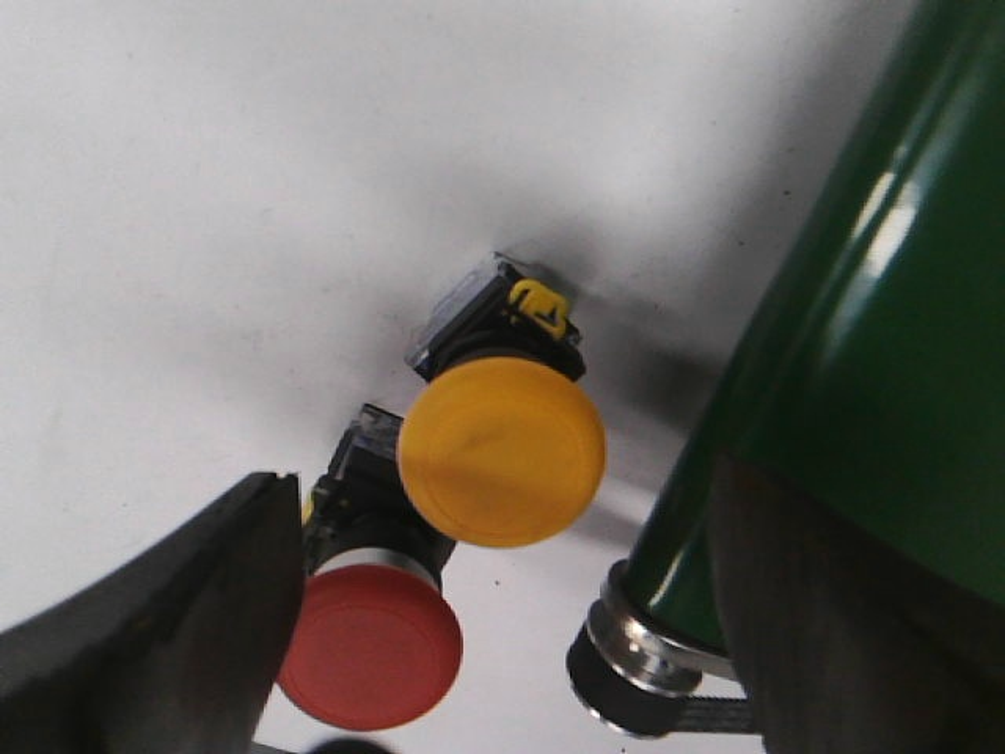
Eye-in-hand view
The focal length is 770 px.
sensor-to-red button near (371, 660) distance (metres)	0.153
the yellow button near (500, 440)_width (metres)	0.038
